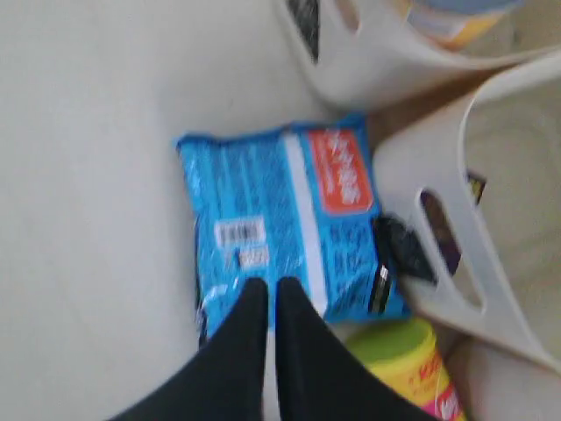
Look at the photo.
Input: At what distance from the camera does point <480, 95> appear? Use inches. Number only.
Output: 9.5
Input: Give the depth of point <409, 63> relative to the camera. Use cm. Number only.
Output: 23.7
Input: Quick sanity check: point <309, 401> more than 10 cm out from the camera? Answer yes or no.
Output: No.
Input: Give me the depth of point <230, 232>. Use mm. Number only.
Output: 287
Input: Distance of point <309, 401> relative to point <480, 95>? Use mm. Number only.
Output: 224
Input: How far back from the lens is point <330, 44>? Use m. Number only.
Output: 0.288
